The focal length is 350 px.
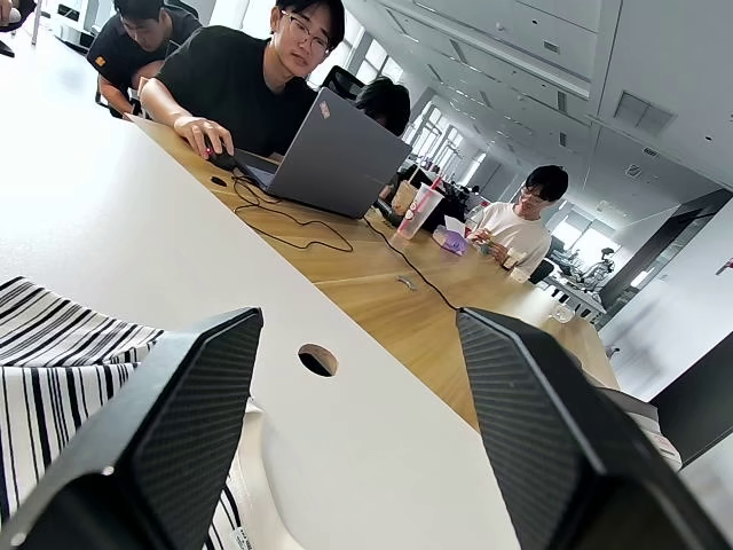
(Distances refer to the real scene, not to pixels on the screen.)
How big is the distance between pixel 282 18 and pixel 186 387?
100.0cm

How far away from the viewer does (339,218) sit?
86.4 centimetres

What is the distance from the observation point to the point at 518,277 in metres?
1.486

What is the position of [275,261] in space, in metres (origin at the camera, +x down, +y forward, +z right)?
(-0.050, 0.503, -0.128)

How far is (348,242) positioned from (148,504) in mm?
718

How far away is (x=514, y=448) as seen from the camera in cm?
7.2

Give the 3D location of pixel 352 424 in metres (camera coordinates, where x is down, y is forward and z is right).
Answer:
(0.120, 0.325, -0.011)

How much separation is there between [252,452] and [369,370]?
181mm

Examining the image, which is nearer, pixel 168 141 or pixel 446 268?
pixel 168 141

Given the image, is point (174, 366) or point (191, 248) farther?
point (191, 248)

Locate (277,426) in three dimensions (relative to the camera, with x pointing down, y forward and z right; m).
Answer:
(0.106, 0.281, -0.070)

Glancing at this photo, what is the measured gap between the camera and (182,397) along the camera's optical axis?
65mm

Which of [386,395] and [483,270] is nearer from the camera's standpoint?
[386,395]

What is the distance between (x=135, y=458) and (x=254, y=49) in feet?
3.494

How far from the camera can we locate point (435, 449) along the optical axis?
35.4 cm

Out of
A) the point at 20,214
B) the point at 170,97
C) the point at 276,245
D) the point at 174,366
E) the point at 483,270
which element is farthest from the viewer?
the point at 483,270

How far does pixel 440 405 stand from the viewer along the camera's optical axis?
424 mm

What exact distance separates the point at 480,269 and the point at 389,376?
37.02 inches

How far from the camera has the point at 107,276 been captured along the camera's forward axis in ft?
1.044

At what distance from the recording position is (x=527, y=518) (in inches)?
2.66

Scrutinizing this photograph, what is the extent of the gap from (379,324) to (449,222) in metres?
0.870

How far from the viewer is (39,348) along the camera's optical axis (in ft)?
0.750

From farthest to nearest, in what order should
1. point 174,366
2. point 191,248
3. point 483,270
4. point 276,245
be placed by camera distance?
point 483,270, point 276,245, point 191,248, point 174,366
